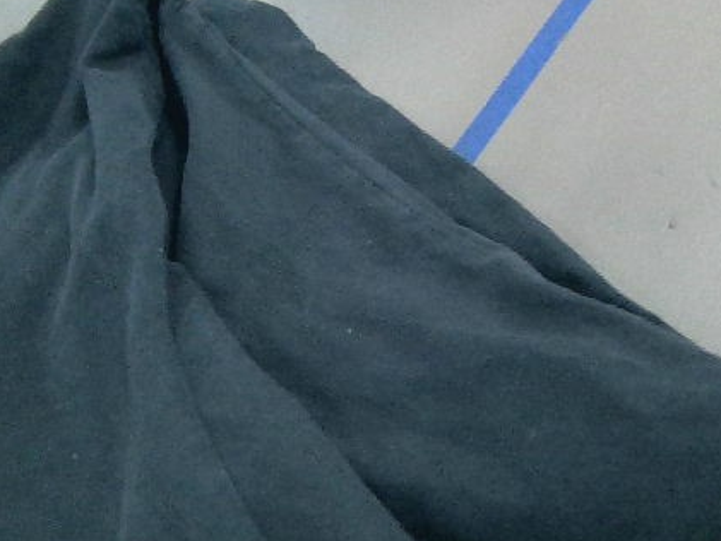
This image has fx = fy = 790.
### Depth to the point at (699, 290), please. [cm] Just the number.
24

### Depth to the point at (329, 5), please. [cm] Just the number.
33

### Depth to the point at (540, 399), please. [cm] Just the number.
18

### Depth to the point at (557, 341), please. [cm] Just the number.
19

